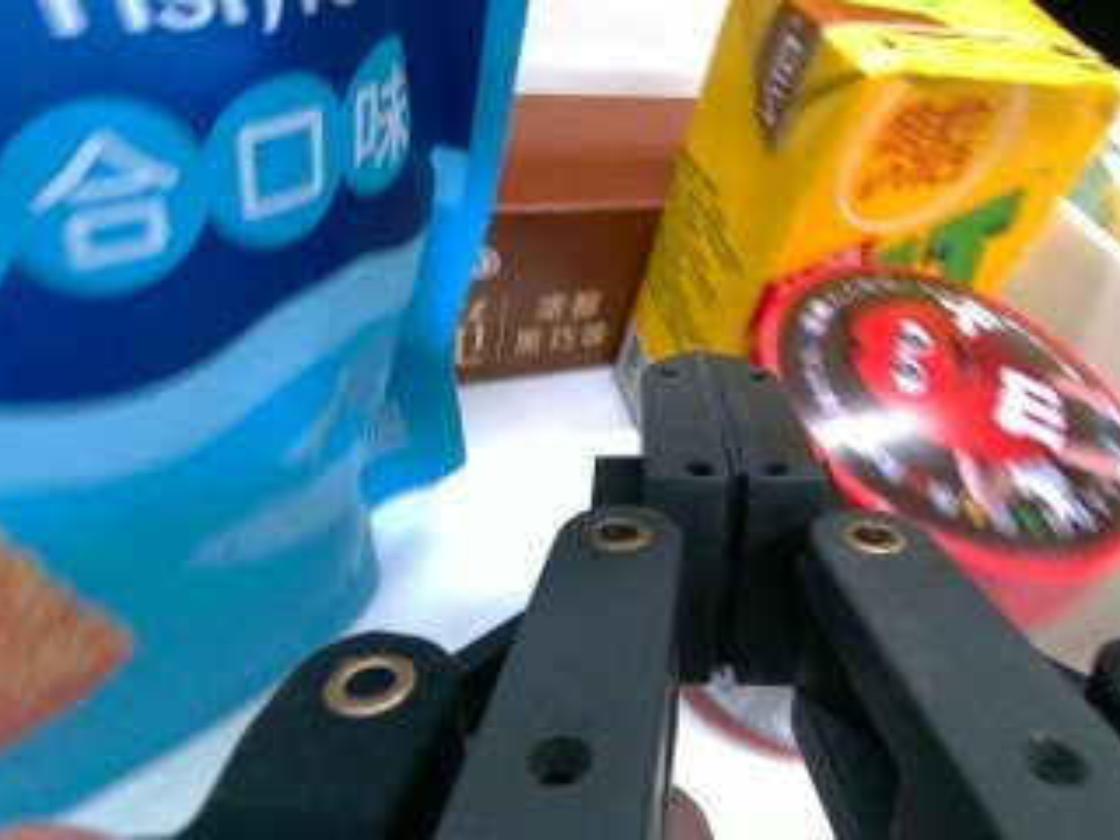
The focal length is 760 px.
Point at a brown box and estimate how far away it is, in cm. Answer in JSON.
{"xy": [554, 264], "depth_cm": 17.0}
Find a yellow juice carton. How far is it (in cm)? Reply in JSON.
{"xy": [862, 166], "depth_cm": 12.4}
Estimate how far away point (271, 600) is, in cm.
11.3
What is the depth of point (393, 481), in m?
0.16
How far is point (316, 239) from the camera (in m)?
0.08
